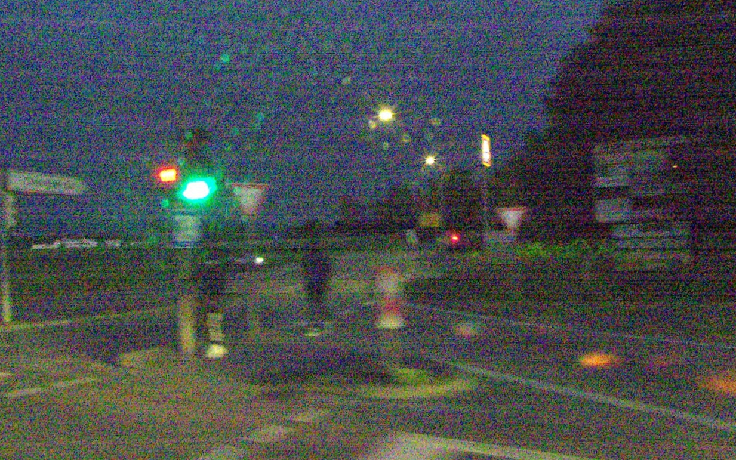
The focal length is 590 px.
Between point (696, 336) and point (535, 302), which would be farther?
point (535, 302)

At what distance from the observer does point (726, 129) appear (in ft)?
64.4

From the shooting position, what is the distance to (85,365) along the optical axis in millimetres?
8657

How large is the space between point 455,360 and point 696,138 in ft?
60.0

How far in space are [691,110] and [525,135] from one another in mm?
6839

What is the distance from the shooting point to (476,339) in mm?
11171

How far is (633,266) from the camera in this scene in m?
23.6

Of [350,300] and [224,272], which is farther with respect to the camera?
[350,300]

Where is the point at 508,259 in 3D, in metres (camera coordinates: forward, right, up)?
(26.49, 6.16, -1.30)

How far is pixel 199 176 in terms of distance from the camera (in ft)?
30.2

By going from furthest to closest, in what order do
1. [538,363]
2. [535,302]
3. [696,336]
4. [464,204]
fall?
[464,204], [535,302], [696,336], [538,363]

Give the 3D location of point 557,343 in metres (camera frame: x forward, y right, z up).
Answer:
(10.67, 3.32, -1.94)

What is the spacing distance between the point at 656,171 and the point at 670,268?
201 inches

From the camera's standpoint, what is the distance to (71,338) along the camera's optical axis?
1171 centimetres

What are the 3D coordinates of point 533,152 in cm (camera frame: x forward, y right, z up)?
(2725, 737, 332)

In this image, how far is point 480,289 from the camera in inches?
809

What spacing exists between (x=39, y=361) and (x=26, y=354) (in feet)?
3.80

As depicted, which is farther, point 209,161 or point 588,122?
point 588,122

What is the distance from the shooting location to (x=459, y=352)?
9.60 m

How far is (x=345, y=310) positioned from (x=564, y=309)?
586 centimetres

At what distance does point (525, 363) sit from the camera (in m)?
8.55

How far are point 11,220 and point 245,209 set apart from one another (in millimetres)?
7365

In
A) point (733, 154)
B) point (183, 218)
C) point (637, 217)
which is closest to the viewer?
point (183, 218)
